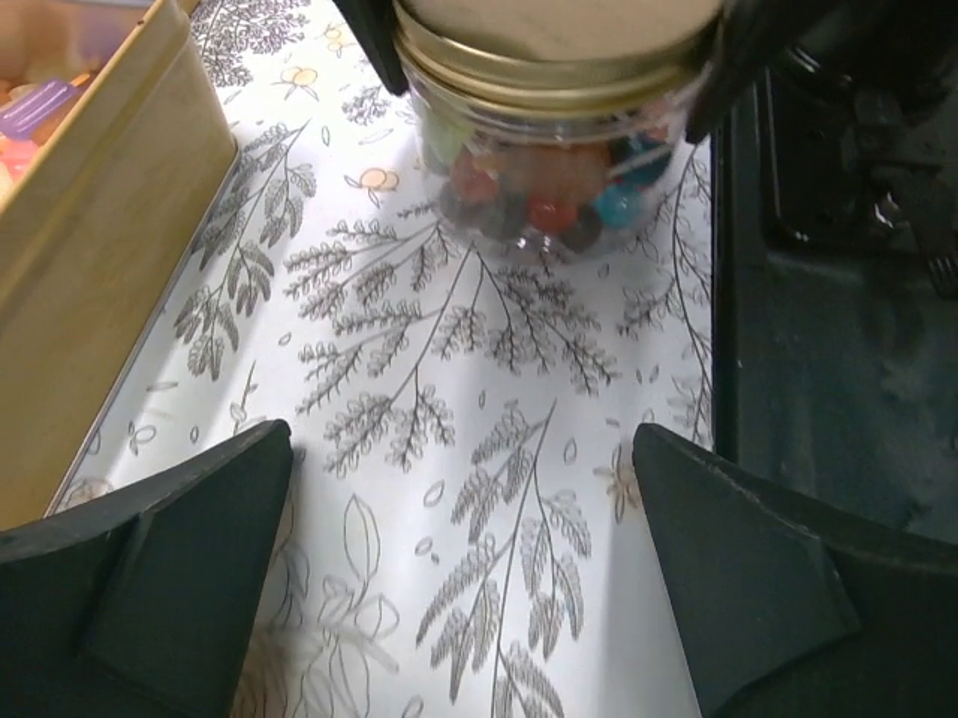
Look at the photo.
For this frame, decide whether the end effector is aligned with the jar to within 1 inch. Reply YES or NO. NO
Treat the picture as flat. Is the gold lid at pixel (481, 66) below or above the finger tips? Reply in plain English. In the picture, the gold lid at pixel (481, 66) is above the finger tips.
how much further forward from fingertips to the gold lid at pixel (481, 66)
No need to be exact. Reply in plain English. 2 inches or so.
